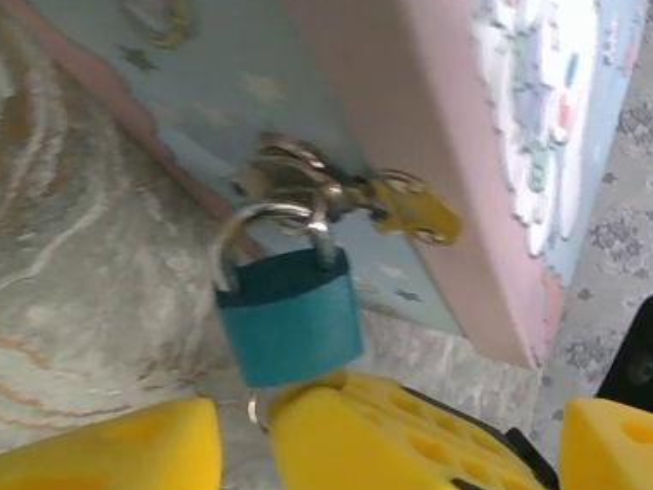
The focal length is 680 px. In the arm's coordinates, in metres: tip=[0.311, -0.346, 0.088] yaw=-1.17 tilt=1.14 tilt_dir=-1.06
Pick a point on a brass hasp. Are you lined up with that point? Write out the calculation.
Brass hasp: pixel (336, 190)
Spot straight below the gripper: (35, 322)
Gap right in the picture ≈ 0.019 m
Gap up in the picture ≈ 0.027 m
Picture right, in the arm's axes = (cos(yaw), sin(yaw)) = (cos(-1.17), sin(-1.17)) = (0.390, -0.921)
Picture up, in the arm's axes = (-sin(yaw), cos(yaw)) = (0.921, 0.390)
Move = gap right * picture right + gap up * picture up = 0.019 * (0.390, -0.921) + 0.027 * (0.921, 0.390) = (0.032, -0.007) m
Target = tip + move = (0.311, -0.346) + (0.032, -0.007) = (0.343, -0.353) m
Distance to move = sqrt(0.032^2 + (-0.007)^2) = 0.033 m
Lined up (within 0.02 m)? 0.033 >= 0.02, so no
